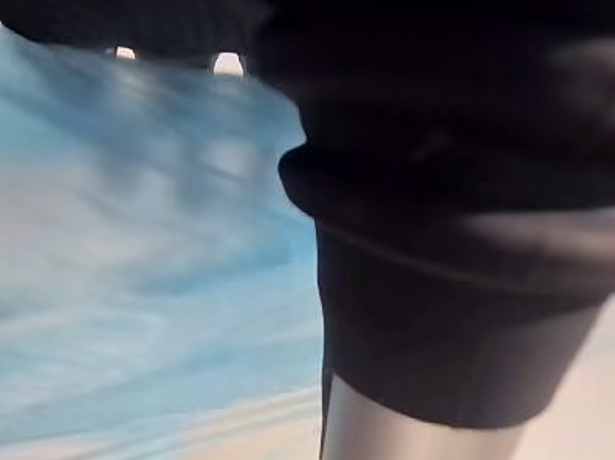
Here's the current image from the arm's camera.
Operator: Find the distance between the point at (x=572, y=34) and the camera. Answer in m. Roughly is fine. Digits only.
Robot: 0.04
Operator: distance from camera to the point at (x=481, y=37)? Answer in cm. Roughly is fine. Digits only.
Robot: 4
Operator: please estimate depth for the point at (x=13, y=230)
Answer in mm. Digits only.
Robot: 120
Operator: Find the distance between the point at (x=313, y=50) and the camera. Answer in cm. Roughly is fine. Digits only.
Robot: 5
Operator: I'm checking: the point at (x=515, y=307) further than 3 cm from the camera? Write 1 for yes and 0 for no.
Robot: 1
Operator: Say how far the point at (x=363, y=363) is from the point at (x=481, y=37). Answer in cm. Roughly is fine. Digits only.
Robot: 4
